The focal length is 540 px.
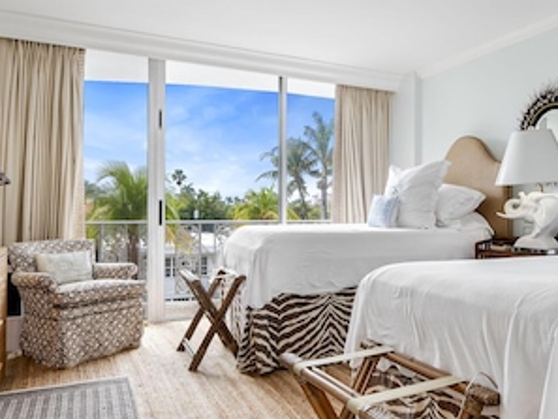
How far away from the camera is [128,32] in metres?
4.52

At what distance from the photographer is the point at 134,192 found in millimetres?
5998

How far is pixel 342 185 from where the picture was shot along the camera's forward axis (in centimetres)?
542

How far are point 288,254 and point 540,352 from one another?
228cm

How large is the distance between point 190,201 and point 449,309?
16.8ft

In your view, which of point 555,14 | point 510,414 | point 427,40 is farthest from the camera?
point 427,40

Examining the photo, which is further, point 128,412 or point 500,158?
point 500,158

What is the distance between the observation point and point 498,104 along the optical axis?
13.8 feet

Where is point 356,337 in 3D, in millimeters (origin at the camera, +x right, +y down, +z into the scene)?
(307, 495, 2056)

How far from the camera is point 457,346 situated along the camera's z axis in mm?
1545

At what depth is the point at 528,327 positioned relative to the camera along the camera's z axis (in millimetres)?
1286

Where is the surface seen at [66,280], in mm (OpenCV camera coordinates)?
(-1425, 494, 3961)

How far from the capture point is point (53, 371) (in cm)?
363

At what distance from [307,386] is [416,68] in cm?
436

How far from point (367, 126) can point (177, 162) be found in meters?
2.46

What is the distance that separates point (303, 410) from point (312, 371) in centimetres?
138

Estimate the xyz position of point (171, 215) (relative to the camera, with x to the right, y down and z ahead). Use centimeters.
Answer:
(-114, 7, 620)

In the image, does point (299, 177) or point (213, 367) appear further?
point (299, 177)

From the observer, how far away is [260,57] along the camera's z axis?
194 inches

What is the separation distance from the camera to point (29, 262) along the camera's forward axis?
3999 millimetres

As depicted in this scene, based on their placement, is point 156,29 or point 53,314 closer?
point 53,314

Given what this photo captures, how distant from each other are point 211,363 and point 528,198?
2.38 m

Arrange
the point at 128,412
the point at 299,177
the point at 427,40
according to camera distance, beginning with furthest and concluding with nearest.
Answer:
the point at 299,177 > the point at 427,40 > the point at 128,412
